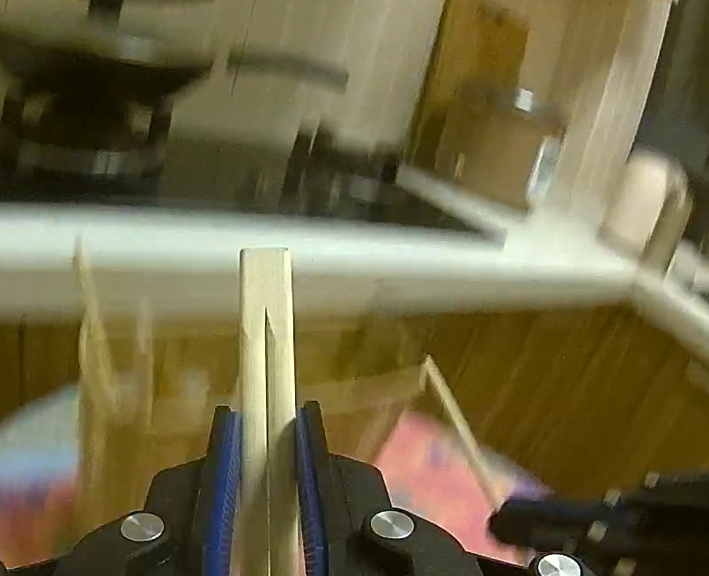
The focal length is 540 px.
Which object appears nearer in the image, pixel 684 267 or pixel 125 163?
pixel 125 163

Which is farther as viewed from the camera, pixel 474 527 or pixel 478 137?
pixel 478 137

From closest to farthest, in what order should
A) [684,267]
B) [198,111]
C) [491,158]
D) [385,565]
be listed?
[385,565] → [198,111] → [491,158] → [684,267]

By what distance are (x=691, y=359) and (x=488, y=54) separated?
867 millimetres

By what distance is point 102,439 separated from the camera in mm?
208

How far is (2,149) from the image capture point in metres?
0.525

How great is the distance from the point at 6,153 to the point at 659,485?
0.661 meters

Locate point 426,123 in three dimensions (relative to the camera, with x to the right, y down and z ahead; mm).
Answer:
(179, -388, 1245)

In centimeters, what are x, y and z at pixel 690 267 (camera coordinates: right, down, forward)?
(92.6, -5.6, 127.8)

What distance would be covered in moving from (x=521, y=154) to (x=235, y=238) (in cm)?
74.1

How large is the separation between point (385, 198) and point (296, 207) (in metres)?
0.234

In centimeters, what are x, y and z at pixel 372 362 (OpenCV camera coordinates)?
(1.2, 4.7, 34.5)

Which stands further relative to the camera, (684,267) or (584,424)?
(684,267)

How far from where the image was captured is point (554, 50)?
4.710ft

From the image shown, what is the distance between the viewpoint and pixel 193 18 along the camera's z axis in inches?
33.93

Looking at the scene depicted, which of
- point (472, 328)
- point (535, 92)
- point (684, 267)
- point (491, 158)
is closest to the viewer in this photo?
point (472, 328)

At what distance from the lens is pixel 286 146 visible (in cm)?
97.9

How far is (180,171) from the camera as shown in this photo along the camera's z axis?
64.1cm

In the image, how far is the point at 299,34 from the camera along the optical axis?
996mm

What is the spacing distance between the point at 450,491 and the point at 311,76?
0.565 meters

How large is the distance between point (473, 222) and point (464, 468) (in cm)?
49.9

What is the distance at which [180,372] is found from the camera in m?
0.285

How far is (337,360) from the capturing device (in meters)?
0.346
